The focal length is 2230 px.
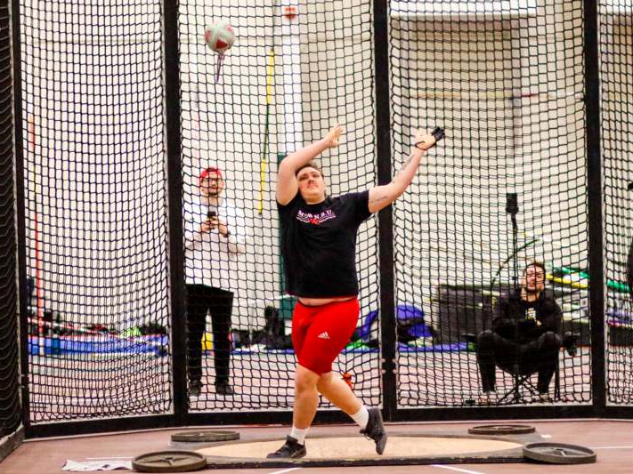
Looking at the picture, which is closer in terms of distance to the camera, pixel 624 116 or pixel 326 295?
pixel 326 295

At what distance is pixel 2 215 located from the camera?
14267 mm

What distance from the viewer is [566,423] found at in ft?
52.3

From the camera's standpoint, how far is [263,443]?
14188 mm

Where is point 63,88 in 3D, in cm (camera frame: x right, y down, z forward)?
(-313, -184, 2764)

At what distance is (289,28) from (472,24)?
5464 millimetres

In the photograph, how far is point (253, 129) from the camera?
2816 centimetres

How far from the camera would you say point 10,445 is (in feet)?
45.6

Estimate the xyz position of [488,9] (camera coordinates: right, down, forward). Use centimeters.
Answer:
(196, -261, 2553)

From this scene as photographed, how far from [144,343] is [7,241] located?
122 inches

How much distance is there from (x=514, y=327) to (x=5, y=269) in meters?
4.52

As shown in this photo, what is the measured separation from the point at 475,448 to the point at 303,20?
544 inches

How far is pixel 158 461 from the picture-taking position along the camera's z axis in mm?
12540

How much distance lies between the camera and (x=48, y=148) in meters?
15.7

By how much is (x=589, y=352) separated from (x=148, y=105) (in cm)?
941

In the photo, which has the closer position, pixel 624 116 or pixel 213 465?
pixel 213 465

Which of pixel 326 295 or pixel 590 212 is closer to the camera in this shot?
pixel 326 295

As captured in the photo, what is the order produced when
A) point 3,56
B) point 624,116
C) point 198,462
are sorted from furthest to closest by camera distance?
point 624,116, point 3,56, point 198,462

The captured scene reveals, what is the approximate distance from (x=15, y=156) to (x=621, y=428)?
4532 millimetres

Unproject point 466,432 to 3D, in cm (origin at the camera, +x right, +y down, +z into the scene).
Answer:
(99, 130, 1482)

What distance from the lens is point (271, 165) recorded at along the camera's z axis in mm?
25969

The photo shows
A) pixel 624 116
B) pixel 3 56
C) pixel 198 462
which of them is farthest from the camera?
pixel 624 116

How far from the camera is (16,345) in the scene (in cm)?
1485
